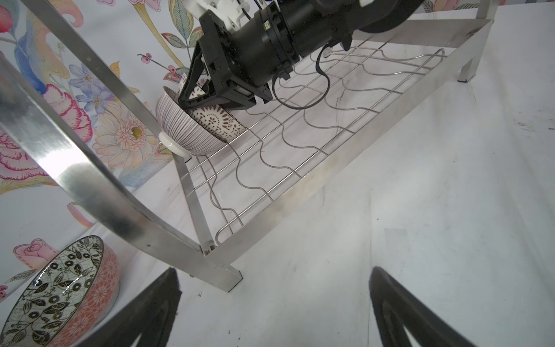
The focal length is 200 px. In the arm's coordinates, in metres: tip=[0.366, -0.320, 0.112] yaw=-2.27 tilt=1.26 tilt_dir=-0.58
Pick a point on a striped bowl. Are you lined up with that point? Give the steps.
Striped bowl: at (183, 126)
Where the gripper would land, going straight down: (316, 318)
Offset right in the image ≈ -0.119 m
Offset up in the image ≈ 0.179 m
Image right, in the arm's axes = (cos(yaw), sin(yaw)) = (cos(-2.27), sin(-2.27)) = (-0.644, -0.765)
Image up, in the arm's axes = (-sin(yaw), cos(yaw)) = (0.765, -0.644)
Move = offset right · image right + offset up · image up = -0.119 · (-0.644, -0.765) + 0.179 · (0.765, -0.644) = (0.214, -0.024) m
New position = tip + move = (0.366, -0.320) + (0.214, -0.024) = (0.580, -0.344) m
Length of the move = √(0.214² + (-0.024)²) = 0.215 m
Lined up (within 0.02 m)? 0.215 ≥ 0.02, so no
